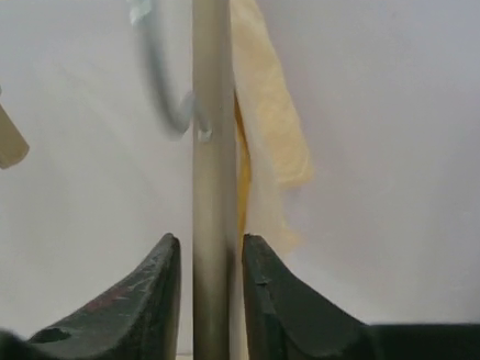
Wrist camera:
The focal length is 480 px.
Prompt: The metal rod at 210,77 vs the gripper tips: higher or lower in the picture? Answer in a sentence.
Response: The metal rod at 210,77 is higher in the picture.

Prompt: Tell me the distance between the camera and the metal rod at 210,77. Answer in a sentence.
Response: Looking through the camera, the metal rod at 210,77 is about 13.6 cm away.

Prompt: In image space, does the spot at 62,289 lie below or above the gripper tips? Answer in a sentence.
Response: The spot at 62,289 appears below the gripper tips in the shot.

